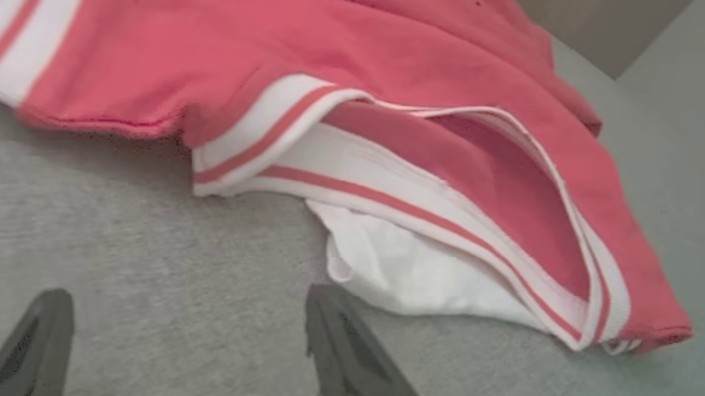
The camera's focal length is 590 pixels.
<question>Tell me which of the surface at (29, 126) and the garment near (257, 59) is more distant from the lens.</question>
<answer>The garment near (257, 59) is the farther one.</answer>
<question>Compare the depth of the surface at (604, 176) and the surface at (48, 192). Which is farther?</question>
<answer>The surface at (604, 176) is further away.</answer>
<question>Find the distance between the surface at (209, 214) and the camera. Use millimeters. A rough figure will do.</question>
<answer>151 mm, roughly.</answer>
<question>Between the garment near (257, 59) and the surface at (29, 126), how far is it (millimeters)? A rough figure will do.</question>
<answer>roughly 64 mm</answer>
